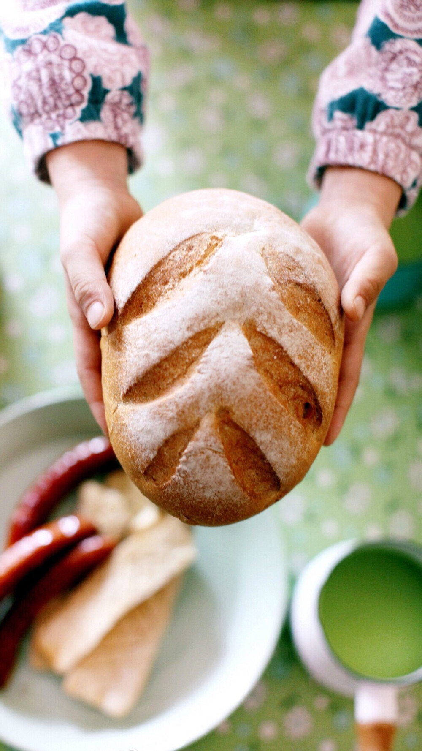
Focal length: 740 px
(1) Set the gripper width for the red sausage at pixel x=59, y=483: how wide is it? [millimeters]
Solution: Approx. 23 millimeters.
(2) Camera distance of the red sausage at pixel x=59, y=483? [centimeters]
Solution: Approx. 53.4 centimeters.
